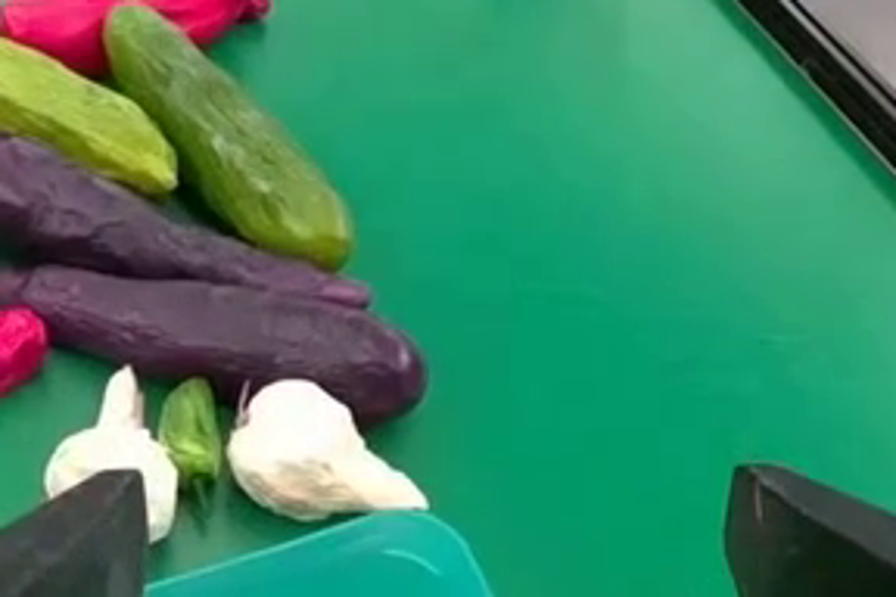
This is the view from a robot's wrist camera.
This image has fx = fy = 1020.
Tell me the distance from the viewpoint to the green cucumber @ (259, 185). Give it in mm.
398
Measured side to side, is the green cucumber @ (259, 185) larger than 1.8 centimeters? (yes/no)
yes
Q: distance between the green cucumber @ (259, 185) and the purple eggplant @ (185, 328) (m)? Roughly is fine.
0.08
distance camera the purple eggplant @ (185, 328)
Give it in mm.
353
